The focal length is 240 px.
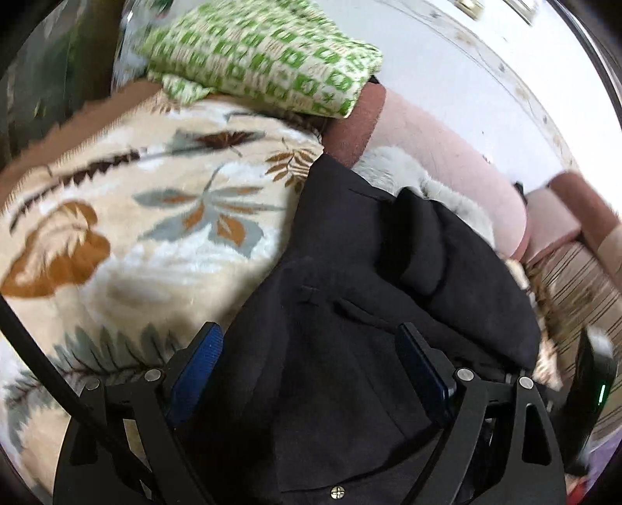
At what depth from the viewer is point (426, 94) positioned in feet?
1.908

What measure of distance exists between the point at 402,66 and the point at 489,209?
518 millimetres

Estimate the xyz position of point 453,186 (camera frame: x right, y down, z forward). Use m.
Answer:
(0.358, -0.182, 0.499)

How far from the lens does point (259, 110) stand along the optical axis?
42.9 centimetres

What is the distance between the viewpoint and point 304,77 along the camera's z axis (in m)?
0.331

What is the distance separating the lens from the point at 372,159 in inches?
14.50

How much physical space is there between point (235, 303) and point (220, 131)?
1.015 feet

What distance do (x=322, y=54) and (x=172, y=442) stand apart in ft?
1.615

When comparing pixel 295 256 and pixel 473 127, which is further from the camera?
pixel 473 127

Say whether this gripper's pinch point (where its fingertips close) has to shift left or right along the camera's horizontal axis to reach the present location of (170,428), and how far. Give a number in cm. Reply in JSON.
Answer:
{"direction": "left", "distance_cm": 3.8}

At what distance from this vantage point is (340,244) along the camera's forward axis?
0.219 m

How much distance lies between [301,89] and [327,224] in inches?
11.75

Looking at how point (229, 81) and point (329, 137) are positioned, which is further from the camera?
point (329, 137)

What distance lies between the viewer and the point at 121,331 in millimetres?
121

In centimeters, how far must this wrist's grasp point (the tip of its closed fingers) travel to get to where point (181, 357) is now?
7.3

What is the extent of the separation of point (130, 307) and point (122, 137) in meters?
0.308

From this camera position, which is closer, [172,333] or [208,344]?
[208,344]

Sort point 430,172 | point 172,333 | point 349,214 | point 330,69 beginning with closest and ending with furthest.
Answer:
point 172,333 < point 349,214 < point 330,69 < point 430,172

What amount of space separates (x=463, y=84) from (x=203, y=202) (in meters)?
0.866

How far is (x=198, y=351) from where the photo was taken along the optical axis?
0.083m

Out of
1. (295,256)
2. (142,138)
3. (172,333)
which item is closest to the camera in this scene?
(172,333)

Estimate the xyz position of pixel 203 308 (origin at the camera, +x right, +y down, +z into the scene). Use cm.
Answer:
(-8.0, 3.7, 16.4)

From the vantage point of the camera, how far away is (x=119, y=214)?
18.2cm

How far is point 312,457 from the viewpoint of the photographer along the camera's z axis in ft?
0.335

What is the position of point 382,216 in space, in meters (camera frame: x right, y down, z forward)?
(0.079, -0.047, 0.250)

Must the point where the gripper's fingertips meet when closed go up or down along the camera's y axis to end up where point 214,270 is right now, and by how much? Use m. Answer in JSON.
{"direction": "up", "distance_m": 0.025}

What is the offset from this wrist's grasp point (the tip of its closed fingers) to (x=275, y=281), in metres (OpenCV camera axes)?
(-0.023, -0.019, 0.034)
